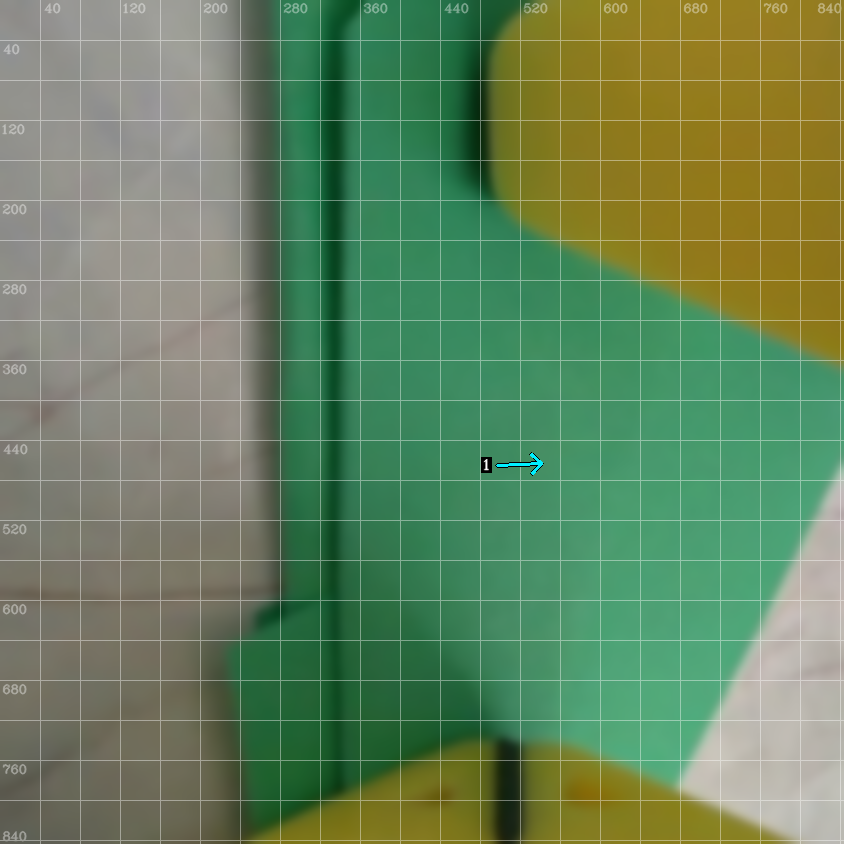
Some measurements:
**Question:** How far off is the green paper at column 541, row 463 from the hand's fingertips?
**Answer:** Around 34 millimetres to the green paper at column 541, row 463.

